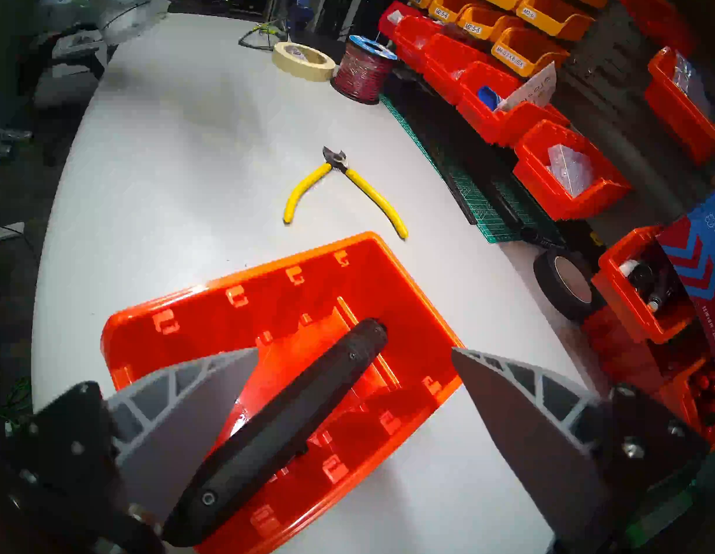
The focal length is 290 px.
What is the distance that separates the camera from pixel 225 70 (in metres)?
0.382

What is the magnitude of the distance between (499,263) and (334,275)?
26.6 cm

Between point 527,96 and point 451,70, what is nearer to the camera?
point 527,96

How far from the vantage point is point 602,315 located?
0.325 meters

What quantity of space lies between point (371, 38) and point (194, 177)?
0.605 meters

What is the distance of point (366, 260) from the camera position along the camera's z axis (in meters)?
0.192

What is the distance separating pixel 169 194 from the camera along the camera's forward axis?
22.7 centimetres

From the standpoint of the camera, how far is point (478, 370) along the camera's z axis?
0.295 feet

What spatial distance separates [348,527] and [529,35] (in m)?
0.665

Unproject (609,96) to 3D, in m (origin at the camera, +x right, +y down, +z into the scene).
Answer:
(0.380, -0.270, 0.332)

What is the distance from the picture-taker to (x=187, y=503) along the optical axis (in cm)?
7.8

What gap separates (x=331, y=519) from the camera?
0.147 metres

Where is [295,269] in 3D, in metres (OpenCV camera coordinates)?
(-0.034, -0.004, 0.153)

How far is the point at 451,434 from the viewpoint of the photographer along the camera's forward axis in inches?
8.08

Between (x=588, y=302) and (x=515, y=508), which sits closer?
(x=515, y=508)

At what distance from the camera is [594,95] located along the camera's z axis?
1.150 feet

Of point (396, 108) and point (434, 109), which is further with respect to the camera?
point (434, 109)

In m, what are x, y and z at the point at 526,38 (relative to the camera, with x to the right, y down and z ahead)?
(0.285, -0.400, 0.387)

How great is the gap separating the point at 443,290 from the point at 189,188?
0.857 feet

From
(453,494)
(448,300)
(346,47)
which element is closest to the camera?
(453,494)

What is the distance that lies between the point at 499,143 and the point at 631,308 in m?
0.261

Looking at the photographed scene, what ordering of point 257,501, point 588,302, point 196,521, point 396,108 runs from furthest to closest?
point 396,108
point 588,302
point 257,501
point 196,521

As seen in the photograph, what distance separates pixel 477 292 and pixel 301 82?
0.434 meters
